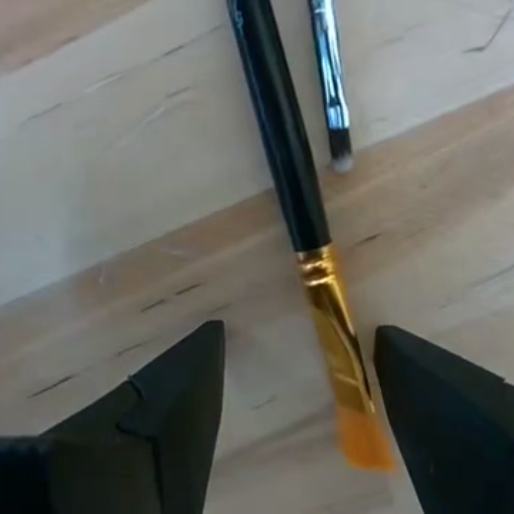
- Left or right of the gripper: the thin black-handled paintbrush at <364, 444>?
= right
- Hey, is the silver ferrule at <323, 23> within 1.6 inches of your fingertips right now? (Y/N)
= N
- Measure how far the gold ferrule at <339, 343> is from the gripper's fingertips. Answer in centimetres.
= 0.9
